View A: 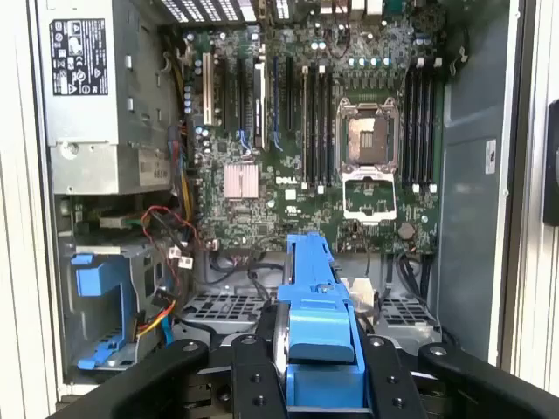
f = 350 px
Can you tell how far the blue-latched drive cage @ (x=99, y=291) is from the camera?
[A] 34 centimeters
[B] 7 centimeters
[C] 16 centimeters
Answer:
[A] 34 centimeters
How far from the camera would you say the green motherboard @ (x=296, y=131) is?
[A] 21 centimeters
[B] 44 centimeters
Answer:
[B] 44 centimeters
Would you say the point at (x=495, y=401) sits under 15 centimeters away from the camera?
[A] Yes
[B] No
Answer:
[A] Yes
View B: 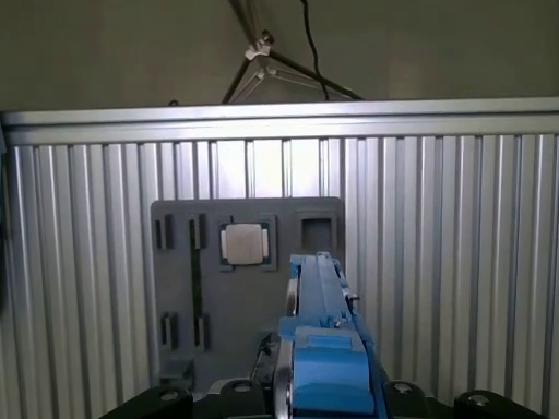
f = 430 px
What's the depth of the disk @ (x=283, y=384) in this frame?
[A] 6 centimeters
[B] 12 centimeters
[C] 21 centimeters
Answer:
[B] 12 centimeters
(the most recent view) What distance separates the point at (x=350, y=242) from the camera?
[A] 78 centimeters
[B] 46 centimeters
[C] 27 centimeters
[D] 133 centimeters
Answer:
[B] 46 centimeters
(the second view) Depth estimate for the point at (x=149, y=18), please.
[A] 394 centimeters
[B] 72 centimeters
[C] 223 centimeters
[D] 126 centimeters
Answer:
[D] 126 centimeters
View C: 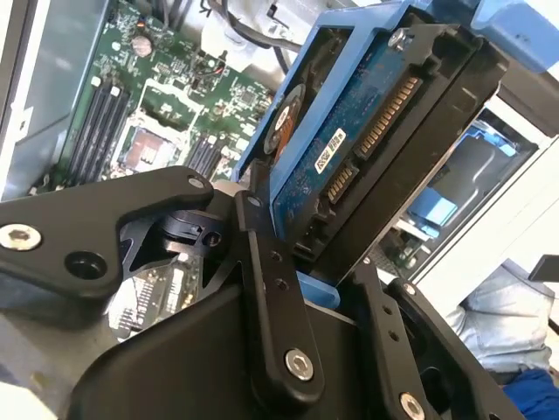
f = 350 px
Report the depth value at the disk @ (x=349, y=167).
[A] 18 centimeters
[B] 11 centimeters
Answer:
[B] 11 centimeters
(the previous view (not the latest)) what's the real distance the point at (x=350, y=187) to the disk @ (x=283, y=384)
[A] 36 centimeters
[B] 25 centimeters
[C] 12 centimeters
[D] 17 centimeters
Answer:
[A] 36 centimeters
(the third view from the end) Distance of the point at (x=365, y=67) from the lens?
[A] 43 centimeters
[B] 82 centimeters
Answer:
[A] 43 centimeters
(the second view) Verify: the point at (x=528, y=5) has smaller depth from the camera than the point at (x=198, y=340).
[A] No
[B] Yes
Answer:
[A] No
